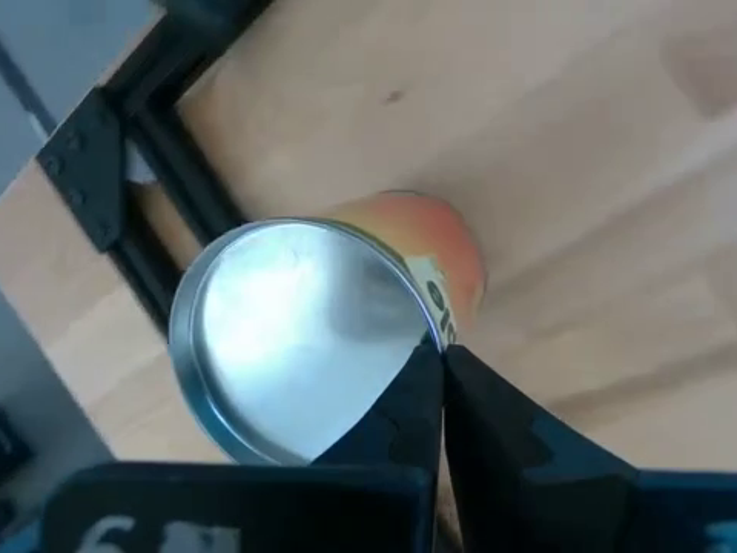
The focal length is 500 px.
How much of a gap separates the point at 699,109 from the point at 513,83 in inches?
2.68

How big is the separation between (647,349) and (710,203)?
64mm

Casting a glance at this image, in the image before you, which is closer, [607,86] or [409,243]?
[409,243]

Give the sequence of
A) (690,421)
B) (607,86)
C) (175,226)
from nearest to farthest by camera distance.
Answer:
1. (607,86)
2. (690,421)
3. (175,226)

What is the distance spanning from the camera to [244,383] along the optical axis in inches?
5.34

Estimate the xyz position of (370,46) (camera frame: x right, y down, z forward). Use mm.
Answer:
(1, -97, 211)

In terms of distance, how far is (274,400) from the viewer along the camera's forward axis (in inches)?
5.32

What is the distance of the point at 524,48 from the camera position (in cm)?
19.0

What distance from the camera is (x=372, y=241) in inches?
4.35

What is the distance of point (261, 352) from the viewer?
134mm

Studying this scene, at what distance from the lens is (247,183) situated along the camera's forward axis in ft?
0.817

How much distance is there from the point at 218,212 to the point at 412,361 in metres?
0.177

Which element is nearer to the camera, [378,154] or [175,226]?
[378,154]

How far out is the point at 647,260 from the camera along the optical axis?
194mm

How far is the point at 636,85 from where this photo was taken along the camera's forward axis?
0.592 ft

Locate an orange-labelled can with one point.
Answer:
[426, 263]

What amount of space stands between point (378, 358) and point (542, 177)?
0.117m

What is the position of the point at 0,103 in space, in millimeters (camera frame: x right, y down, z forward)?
(-994, -468, 1387)
